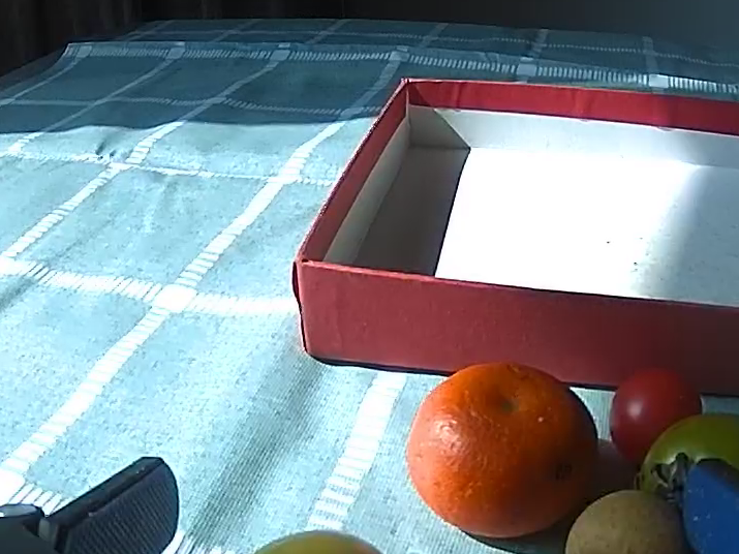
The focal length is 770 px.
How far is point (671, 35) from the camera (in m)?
1.155
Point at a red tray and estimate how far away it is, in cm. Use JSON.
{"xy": [712, 346], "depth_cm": 20.9}
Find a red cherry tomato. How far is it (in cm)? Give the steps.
Position in the image: (652, 413)
Edge pixels: (611, 438), (682, 378)
Apparent size = sqrt((682 - 611)^2 + (438 - 378)^2) = 93 px
Actual size: about 2.5 cm
Distance = focal length * actual size / apparent size = 770 * 2.5 / 93 = 20.7 cm
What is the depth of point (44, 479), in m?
0.184
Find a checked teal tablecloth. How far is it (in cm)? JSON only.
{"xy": [40, 284], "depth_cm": 27.2}
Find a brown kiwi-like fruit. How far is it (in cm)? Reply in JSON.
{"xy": [624, 553], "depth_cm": 14.8}
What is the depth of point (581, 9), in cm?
120.0
